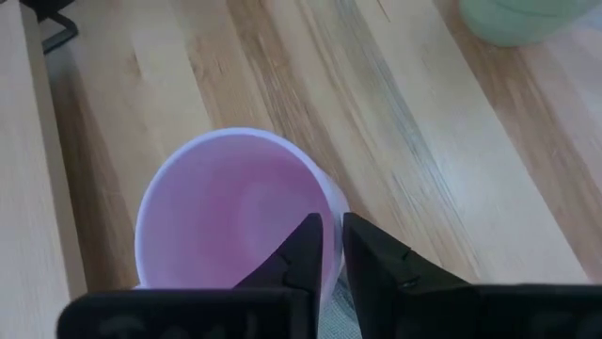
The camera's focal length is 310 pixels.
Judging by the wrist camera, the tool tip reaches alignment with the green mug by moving up.
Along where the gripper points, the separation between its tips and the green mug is 8 cm.
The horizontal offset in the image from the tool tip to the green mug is 10 cm right.
